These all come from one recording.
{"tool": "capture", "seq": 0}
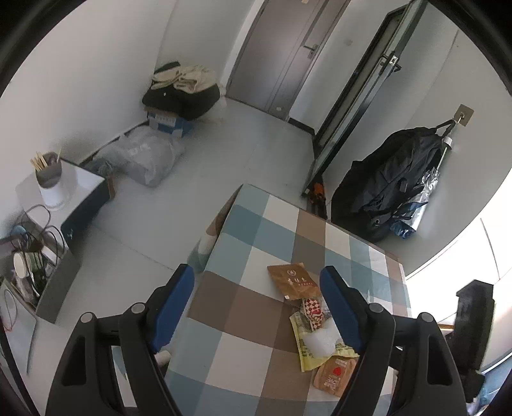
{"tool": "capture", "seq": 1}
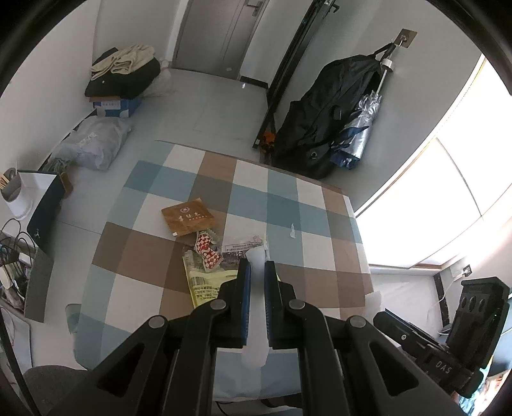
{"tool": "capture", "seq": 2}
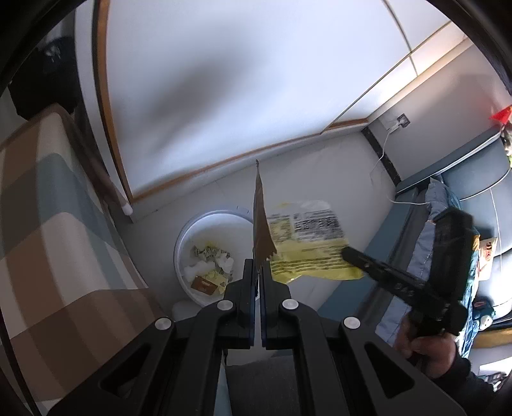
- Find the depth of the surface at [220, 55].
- Approx. 179 mm.
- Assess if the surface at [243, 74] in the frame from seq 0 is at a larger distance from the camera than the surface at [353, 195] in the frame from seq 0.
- Yes.
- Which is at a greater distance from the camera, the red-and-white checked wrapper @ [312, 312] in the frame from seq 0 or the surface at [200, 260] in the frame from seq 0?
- The surface at [200, 260] in the frame from seq 0.
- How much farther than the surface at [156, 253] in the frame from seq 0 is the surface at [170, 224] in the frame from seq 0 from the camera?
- Approx. 97 mm.
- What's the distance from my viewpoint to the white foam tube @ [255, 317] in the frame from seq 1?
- Approx. 113 mm.
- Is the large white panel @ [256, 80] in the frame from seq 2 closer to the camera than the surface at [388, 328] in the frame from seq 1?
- No.
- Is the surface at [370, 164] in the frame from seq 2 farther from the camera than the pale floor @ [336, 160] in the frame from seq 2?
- Yes.
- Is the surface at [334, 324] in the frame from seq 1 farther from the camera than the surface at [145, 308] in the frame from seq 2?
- No.
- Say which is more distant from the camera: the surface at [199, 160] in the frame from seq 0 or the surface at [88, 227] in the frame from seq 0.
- The surface at [199, 160] in the frame from seq 0.
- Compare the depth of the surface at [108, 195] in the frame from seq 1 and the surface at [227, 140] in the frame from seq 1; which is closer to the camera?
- The surface at [108, 195] in the frame from seq 1.
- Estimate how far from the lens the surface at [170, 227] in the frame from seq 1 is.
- Approx. 231 mm.
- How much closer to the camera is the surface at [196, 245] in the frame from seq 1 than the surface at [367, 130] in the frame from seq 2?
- 963 mm.
